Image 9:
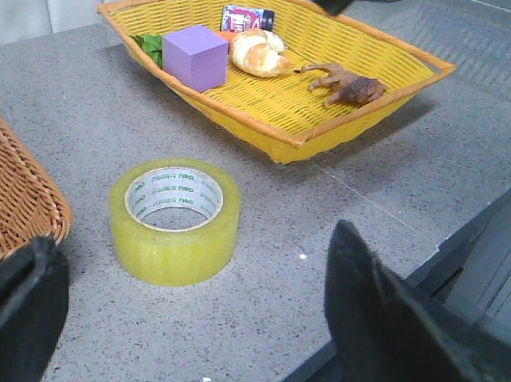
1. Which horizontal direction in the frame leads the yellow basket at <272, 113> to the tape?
left
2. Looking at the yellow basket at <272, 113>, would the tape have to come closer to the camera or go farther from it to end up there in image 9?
farther
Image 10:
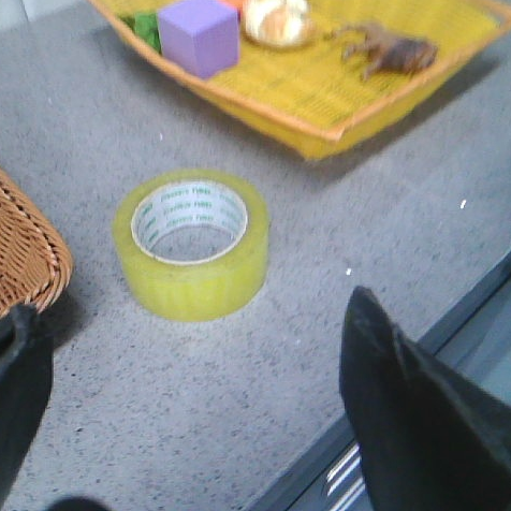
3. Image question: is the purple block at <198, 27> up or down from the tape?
up
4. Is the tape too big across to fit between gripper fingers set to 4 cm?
yes
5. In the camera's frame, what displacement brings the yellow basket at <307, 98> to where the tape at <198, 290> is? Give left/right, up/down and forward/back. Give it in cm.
10.4 cm to the left, 16.8 cm down, 17.8 cm back
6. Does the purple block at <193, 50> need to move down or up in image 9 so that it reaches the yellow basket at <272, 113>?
down
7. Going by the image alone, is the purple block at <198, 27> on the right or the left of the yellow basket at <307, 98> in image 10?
left
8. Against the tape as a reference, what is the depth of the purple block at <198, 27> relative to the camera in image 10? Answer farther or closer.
farther
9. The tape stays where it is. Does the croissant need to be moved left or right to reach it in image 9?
left
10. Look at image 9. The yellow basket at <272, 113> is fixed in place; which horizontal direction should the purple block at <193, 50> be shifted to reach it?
right
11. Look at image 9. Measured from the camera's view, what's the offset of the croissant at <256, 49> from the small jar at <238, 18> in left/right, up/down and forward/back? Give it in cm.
1.9 cm to the right, 6.3 cm down, 7.0 cm back
